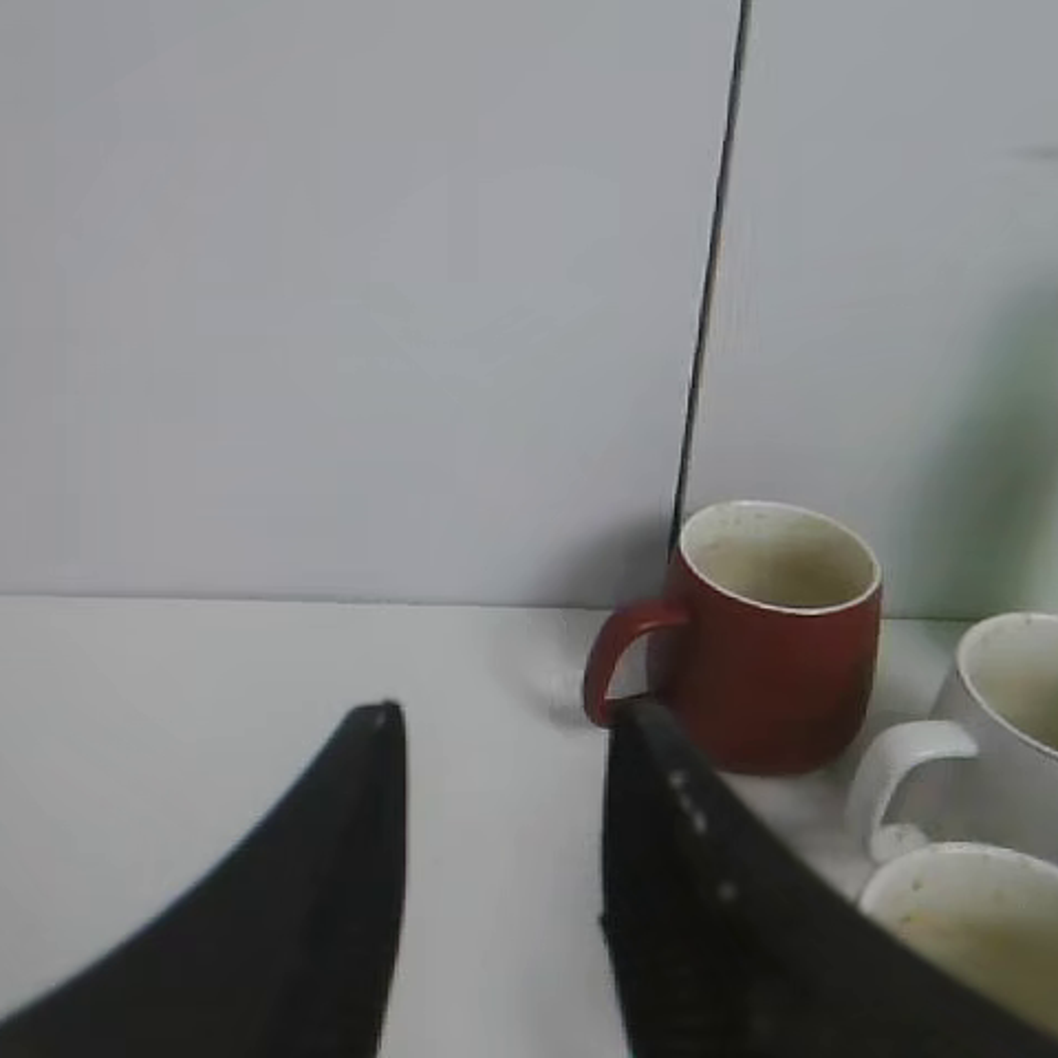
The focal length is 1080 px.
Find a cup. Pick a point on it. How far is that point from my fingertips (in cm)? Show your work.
Where the fingertips would meet: pixel (503, 811), depth ≈ 12.0 cm
Cup: pixel (765, 618), depth ≈ 40.1 cm
Forward = object depth - fingertip depth = 40.1 - 12.0 = 28.1 cm
Right of the fingertips ≈ 10.3 cm
Down from the fingertips ≈ 1.1 cm
Distance = √(forward² + right² + down²) = √(28.1² + 10.3² + 1.1²) = 29.9 cm
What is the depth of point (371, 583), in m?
0.526
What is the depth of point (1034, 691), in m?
0.404
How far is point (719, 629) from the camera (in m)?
0.412
